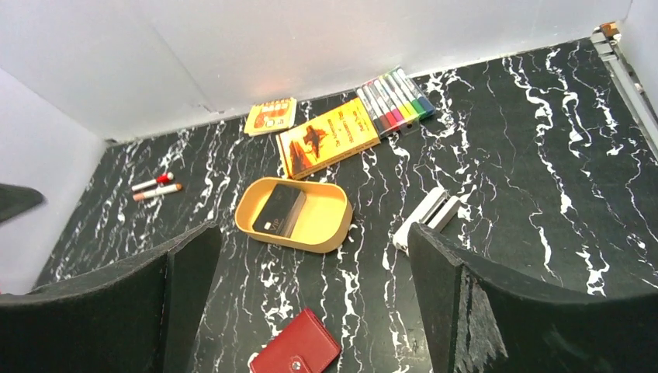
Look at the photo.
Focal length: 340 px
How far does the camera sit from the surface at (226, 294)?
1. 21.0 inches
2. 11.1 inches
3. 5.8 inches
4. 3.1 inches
1. 21.0 inches
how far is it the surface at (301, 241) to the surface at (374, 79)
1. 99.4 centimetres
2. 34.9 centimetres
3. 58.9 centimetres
2. 34.9 centimetres
